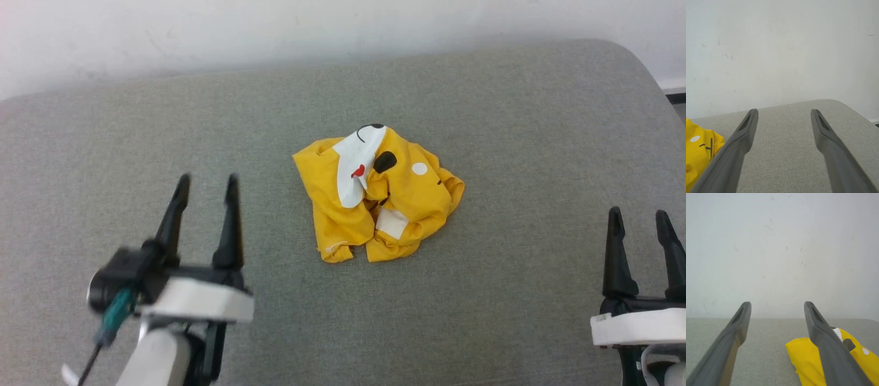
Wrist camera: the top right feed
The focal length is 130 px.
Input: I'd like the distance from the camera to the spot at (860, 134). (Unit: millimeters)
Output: Depth: 329 mm.
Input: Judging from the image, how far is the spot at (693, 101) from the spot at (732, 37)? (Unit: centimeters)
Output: Somewhere around 34.7 cm.
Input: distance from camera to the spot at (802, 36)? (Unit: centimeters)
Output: Estimated at 57.0 cm.
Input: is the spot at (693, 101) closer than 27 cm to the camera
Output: No.
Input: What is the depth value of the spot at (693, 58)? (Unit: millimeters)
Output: I'd say 549 mm.
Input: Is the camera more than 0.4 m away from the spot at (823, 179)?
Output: No.
